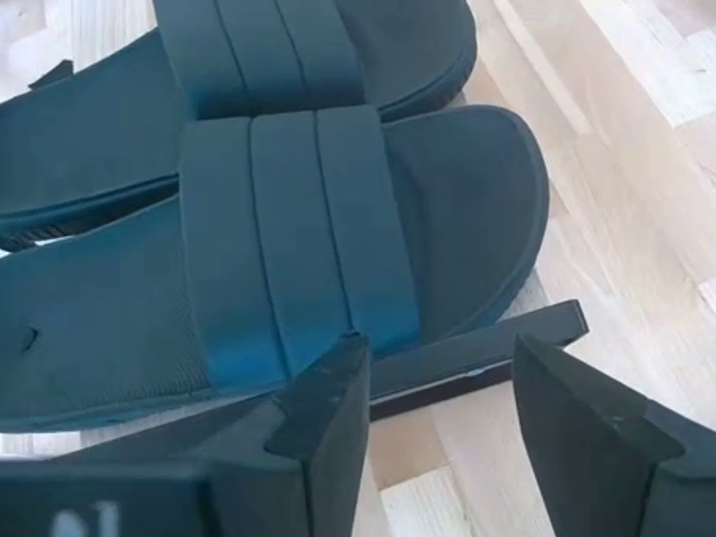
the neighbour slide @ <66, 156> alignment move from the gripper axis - left by 6.3 inches; up by 1.1 inches
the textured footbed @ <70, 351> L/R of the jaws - left
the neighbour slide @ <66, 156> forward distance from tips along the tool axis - 5.5 inches
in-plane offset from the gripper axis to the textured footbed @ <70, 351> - left by 5.3 inches; down by 1.5 inches
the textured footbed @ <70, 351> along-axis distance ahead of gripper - 3.0 inches
